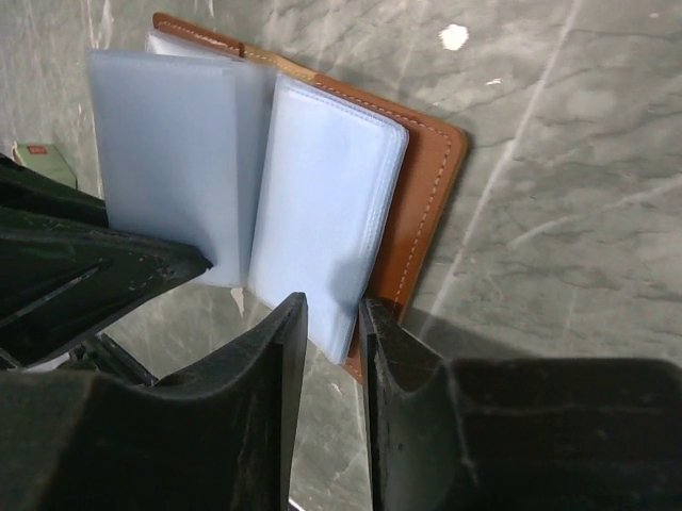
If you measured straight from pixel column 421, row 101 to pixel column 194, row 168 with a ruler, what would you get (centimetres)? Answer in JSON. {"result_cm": 9}
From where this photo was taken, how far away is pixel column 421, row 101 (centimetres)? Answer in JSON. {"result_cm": 12}
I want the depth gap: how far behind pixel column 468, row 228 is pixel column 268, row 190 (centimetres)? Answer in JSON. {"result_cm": 5}
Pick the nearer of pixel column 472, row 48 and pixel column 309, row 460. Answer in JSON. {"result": "pixel column 472, row 48"}
